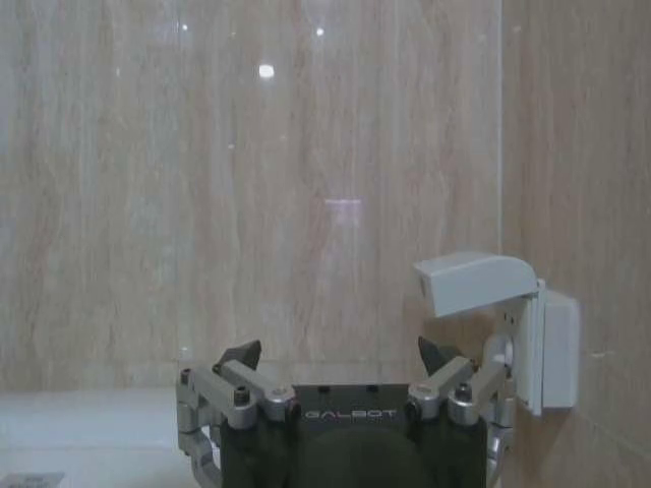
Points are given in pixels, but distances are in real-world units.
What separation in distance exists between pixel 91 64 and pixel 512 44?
588 millimetres

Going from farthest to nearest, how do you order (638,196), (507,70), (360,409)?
(507,70) → (638,196) → (360,409)

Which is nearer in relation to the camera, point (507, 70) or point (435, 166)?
point (507, 70)

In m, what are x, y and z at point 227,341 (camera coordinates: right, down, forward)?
(-0.142, 0.095, 0.461)

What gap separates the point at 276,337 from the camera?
1.519 ft

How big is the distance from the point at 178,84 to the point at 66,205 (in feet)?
0.685

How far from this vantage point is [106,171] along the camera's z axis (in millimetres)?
475

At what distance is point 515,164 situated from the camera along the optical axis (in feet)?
1.294

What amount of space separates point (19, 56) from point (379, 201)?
1.831 feet

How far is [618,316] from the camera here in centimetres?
25.0

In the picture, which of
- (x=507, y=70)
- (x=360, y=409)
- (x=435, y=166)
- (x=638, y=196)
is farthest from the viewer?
(x=435, y=166)

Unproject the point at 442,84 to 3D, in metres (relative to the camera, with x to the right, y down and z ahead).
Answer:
(0.173, -0.187, 0.487)

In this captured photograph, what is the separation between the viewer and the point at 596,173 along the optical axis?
0.886 feet

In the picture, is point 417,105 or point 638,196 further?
point 417,105

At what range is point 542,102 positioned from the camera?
33.8 centimetres

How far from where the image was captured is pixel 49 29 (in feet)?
1.593

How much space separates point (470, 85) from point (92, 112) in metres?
0.565

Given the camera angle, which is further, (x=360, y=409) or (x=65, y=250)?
(x=65, y=250)

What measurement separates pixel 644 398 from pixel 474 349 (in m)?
0.238

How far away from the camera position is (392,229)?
47.4 centimetres

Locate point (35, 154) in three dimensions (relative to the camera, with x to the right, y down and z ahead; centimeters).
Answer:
(-42.9, -10.7, 47.4)

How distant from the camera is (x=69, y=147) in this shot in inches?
18.72

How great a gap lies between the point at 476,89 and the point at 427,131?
88mm
